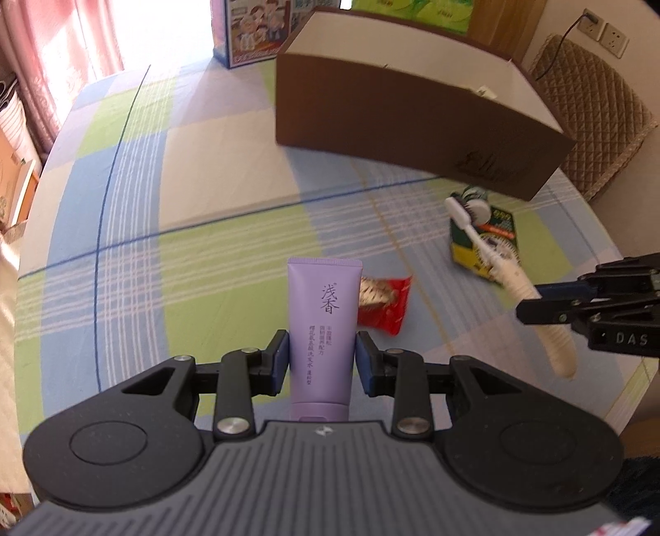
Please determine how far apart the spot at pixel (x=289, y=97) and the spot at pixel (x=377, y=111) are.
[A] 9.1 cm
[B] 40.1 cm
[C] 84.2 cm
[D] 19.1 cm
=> A
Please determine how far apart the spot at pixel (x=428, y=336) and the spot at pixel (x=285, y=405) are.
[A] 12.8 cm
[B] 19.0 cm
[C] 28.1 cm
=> A
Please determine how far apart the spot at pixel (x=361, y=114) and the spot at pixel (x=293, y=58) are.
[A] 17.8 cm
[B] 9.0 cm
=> B
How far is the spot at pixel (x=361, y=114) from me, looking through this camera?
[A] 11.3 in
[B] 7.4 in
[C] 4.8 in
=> A
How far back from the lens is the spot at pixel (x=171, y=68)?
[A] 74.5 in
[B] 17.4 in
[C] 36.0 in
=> B
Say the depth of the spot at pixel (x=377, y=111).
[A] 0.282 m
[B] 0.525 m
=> A
